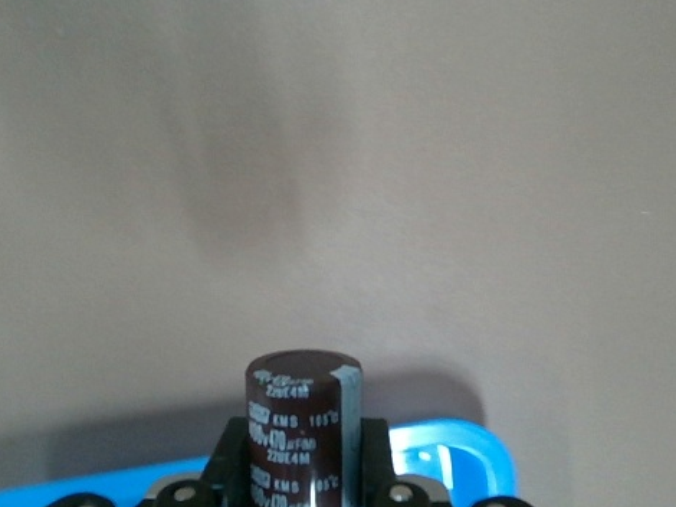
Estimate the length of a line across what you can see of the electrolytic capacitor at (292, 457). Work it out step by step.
Physical size ~ 2.7 cm
Endpoints: (250, 457), (360, 457)
Size in pixels = 360 - 250 = 110 px
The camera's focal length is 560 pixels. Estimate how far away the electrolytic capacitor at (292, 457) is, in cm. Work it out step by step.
Distance = focal length * physical size / size in pixels = 560 * 2.7 / 110 = 13.7 cm
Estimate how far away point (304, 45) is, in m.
0.23
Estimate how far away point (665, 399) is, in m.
0.30
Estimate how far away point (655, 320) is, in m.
0.28
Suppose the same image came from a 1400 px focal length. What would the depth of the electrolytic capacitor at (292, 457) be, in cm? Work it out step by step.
Distance = focal length * physical size / size in pixels = 1400 * 2.7 / 110 = 34.4 cm
